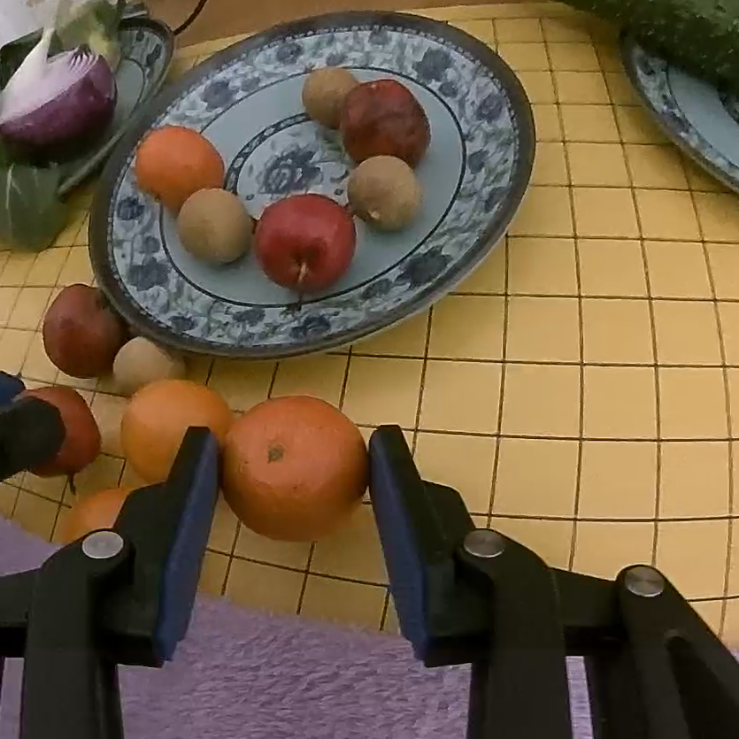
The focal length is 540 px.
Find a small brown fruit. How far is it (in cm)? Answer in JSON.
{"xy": [386, 192], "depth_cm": 16.6}
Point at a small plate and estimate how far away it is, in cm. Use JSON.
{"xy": [243, 96], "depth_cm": 24.5}
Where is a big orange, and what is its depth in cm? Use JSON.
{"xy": [165, 408], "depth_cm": 14.7}
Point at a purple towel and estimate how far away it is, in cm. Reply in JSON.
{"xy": [283, 735], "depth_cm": 10.8}
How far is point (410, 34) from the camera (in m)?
0.22
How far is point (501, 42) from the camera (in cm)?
22.2
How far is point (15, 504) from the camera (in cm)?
18.0
